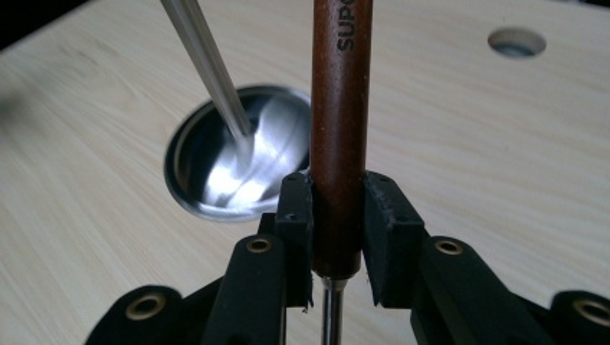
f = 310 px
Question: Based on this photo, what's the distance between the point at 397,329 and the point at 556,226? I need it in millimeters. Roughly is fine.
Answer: 121 millimeters

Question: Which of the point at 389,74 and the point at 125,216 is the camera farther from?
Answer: the point at 389,74

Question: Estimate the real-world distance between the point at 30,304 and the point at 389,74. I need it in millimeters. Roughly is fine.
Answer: 342 millimeters

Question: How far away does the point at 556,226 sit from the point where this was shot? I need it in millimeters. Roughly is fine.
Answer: 197 millimeters

